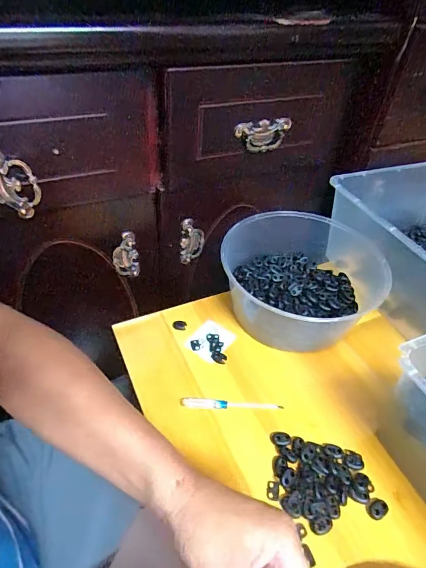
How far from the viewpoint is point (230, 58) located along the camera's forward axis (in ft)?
1.577

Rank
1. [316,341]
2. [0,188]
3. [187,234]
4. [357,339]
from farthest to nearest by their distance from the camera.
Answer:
1. [187,234]
2. [357,339]
3. [316,341]
4. [0,188]

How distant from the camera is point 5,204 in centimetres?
45.0

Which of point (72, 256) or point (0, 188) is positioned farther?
point (72, 256)

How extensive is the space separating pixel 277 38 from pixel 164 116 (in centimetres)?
17.0

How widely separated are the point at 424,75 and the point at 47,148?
55.5 centimetres

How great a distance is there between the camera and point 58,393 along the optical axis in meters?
0.330

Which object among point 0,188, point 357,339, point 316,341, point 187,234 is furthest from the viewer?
point 187,234

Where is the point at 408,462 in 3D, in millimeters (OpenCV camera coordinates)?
(223, 205, 428)

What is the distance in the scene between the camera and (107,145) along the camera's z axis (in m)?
0.473

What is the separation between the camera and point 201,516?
0.871ft

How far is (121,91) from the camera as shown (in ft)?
1.432

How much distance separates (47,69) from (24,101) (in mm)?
43

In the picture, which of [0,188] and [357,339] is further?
[357,339]

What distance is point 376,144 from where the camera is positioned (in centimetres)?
62.7

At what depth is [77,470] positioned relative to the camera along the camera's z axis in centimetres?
47.3

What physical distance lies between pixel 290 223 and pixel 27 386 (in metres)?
0.439

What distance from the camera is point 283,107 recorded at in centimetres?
53.0

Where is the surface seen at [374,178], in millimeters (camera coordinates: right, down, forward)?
(280, -184, 649)

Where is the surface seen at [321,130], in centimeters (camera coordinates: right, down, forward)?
(17.1, -24.1, 58.7)

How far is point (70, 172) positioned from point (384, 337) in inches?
20.00

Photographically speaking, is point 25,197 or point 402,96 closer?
point 25,197

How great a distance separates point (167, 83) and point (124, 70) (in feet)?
0.188
